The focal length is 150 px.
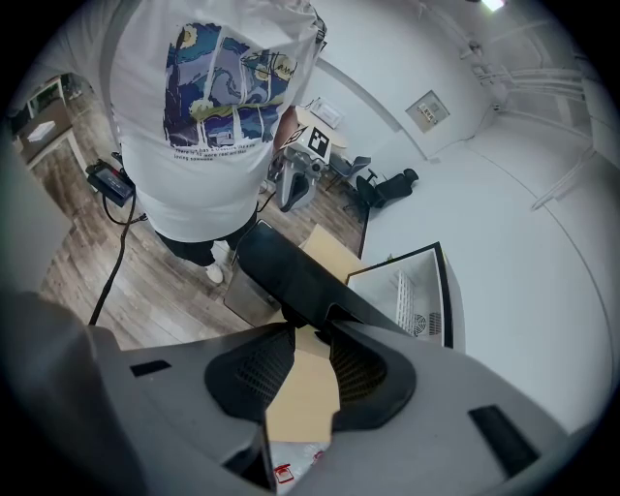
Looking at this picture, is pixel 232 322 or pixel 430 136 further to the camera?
pixel 430 136

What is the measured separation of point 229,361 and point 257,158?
1.126 ft

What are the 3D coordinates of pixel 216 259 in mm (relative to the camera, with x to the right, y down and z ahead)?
(-797, 71, 1105)

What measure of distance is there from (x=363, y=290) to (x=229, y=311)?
99.6cm

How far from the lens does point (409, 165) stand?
1998 millimetres

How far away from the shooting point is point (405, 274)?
21.78 inches

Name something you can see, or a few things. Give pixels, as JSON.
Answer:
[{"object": "door", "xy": [292, 271]}]

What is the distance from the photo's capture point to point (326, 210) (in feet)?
6.935

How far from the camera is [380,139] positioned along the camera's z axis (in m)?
1.919

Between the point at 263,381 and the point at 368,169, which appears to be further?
the point at 368,169

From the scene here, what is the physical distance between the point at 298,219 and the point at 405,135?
2.149 meters

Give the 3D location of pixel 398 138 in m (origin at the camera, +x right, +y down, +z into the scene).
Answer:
(1.371, -1.780, 1.782)

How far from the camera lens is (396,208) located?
2.007 m

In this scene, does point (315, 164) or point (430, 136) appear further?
point (430, 136)

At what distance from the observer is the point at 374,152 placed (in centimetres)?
209.6

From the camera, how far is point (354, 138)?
204.5 centimetres

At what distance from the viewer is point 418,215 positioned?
1.553 metres

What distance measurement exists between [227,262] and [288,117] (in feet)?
3.777
